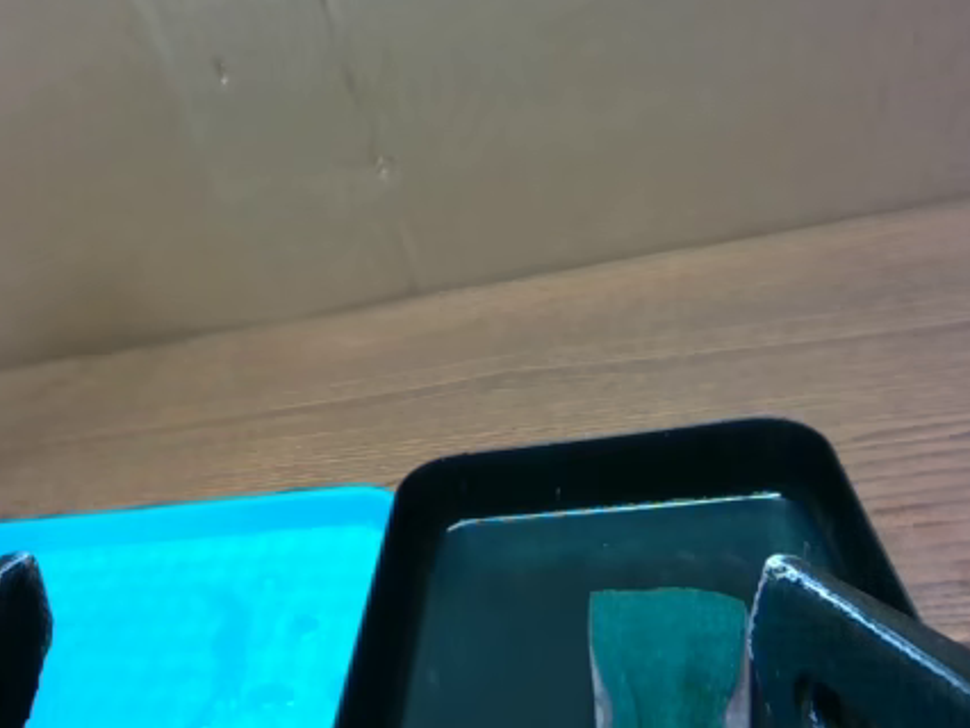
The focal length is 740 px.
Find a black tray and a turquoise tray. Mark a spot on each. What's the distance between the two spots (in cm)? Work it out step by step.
Black tray: at (536, 524), depth ≈ 35.8 cm
Turquoise tray: at (208, 592), depth ≈ 38.7 cm
Difference across the image ≈ 17.2 cm
Depth difference = 38.7 − 35.8 = 2.9 cm
Straight-line distance = √(difference across the image² + depth difference²) = √(17.2² + 2.9²) = 17.4 cm
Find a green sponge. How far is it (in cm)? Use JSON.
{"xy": [663, 631], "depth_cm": 25.3}
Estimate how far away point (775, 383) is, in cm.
40.8
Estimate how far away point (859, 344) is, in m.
0.418
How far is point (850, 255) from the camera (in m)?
0.509
